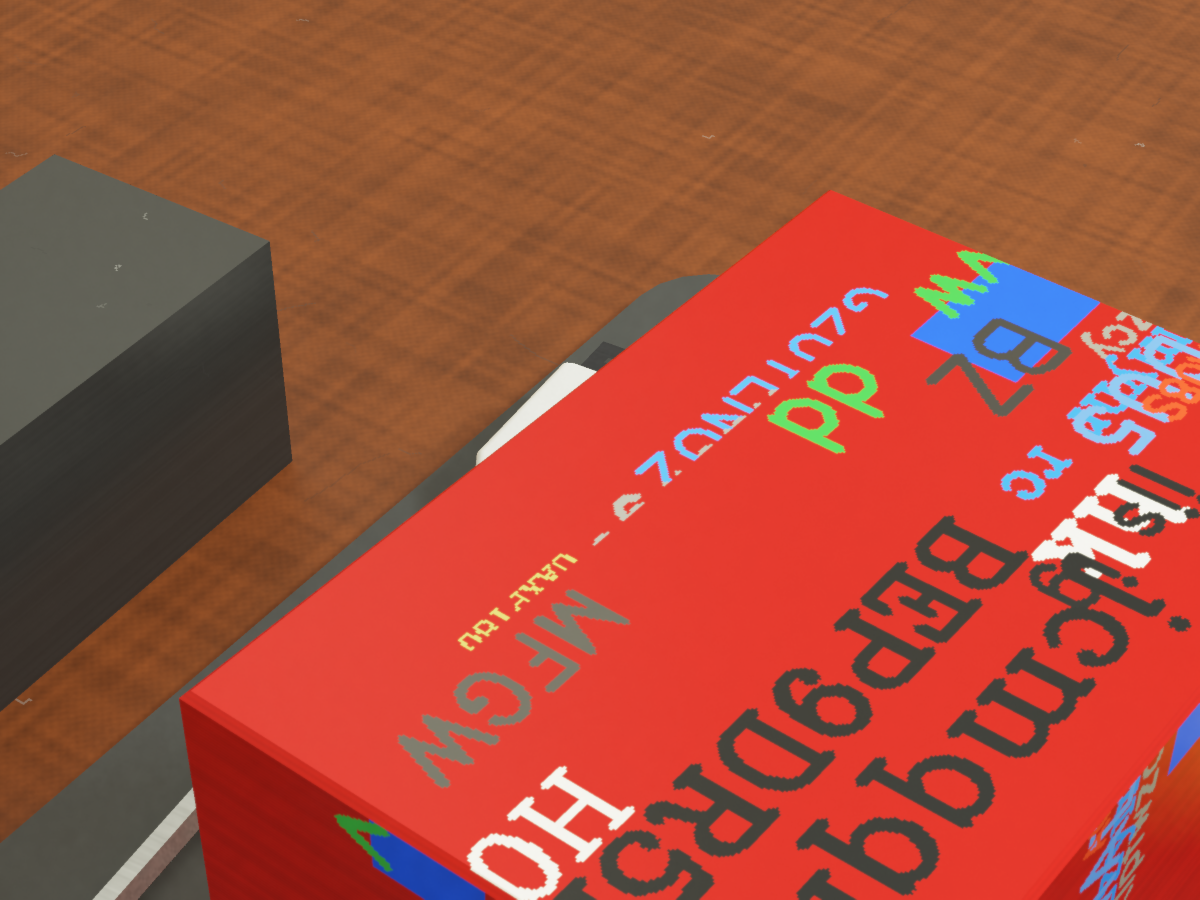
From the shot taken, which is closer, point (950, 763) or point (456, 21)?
point (950, 763)

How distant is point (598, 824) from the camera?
0.199 metres

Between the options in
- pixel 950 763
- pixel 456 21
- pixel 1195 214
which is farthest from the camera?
pixel 456 21

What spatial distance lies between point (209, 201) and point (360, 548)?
0.329 ft

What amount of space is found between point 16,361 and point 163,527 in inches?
1.47

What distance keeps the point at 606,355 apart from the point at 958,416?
5.69 inches

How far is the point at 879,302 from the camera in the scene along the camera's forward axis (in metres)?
0.255

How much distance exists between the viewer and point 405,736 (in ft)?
0.677

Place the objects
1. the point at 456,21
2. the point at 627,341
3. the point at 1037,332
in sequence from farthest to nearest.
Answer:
the point at 456,21, the point at 627,341, the point at 1037,332

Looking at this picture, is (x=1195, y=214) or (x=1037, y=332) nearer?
(x=1037, y=332)

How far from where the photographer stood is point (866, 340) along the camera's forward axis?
25.0 cm

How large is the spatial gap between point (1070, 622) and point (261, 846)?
7.6 centimetres

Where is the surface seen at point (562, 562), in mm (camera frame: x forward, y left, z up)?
(223, 3, -10)

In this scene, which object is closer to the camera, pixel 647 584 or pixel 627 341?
pixel 647 584

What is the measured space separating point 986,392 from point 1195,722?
0.147 ft

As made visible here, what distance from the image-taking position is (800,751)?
0.673 feet

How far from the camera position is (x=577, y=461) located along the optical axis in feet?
0.769

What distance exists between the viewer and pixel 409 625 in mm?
217

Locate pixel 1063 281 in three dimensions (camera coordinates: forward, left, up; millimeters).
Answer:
(410, -79, 29)

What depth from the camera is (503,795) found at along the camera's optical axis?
0.660 ft

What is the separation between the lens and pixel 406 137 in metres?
0.444

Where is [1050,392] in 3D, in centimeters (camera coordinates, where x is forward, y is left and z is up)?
(24.3, -4.6, 0.6)
